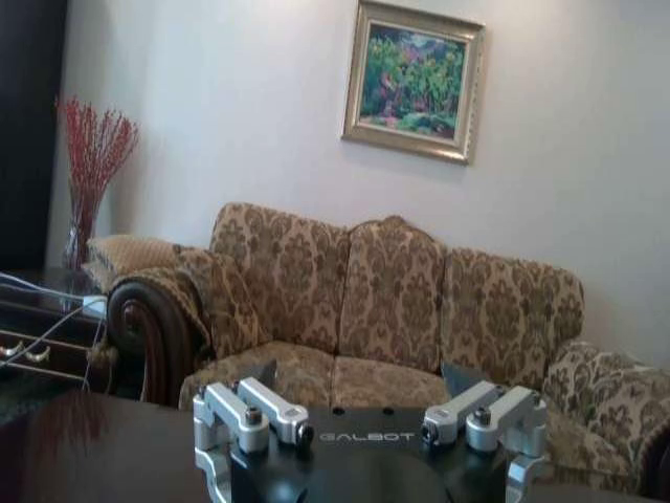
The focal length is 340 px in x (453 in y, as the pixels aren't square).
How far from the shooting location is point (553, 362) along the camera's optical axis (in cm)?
173.4

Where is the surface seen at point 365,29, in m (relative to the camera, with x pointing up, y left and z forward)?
(1.045, -0.161, 2.089)

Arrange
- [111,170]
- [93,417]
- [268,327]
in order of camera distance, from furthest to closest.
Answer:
[111,170]
[268,327]
[93,417]

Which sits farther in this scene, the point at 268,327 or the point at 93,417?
the point at 268,327

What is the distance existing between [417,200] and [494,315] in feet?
2.269

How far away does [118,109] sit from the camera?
2.127 meters

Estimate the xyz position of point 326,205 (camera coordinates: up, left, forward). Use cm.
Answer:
(23.8, 8.4, 213.0)

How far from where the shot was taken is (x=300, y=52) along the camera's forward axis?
2116mm

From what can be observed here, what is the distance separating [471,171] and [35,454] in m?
2.154

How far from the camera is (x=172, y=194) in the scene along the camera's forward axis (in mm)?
2127

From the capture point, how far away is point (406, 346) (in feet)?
5.773

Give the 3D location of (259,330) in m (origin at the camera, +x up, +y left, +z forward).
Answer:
(-0.257, 0.374, 1.582)

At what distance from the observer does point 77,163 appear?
6.210ft

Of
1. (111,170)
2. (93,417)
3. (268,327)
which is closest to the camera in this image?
(93,417)

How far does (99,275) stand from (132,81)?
3.340 ft

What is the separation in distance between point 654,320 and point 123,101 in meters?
3.482

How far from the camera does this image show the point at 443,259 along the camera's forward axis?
6.136 ft

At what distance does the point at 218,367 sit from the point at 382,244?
0.979 metres

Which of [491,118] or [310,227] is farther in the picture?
[491,118]

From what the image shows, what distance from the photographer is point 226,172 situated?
2.127m

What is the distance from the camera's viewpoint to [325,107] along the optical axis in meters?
2.123

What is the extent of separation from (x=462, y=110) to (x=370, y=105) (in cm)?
57.0

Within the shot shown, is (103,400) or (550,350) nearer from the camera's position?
(103,400)
